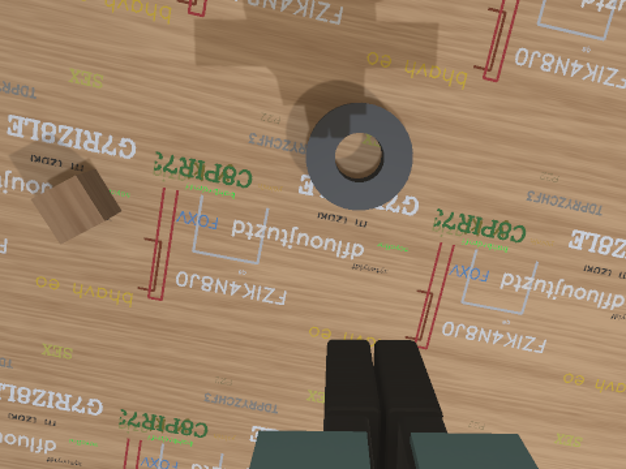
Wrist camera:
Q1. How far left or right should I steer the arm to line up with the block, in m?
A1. left by 0.170 metres

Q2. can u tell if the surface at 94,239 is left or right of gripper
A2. left

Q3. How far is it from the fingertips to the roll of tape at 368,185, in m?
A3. about 0.242 metres

